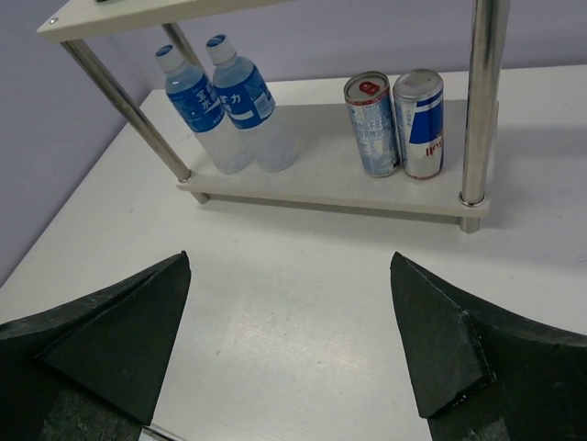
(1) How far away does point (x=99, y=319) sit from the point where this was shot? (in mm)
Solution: Approx. 86mm
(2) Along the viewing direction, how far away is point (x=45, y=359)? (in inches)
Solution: Approx. 2.7in
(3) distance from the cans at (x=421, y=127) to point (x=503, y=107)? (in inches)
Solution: Approx. 10.7in
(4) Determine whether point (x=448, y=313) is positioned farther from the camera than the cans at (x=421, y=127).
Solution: No
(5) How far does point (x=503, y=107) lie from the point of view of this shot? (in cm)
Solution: Approx. 57.7cm
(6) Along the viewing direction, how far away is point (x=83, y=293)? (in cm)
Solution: Approx. 64.8cm
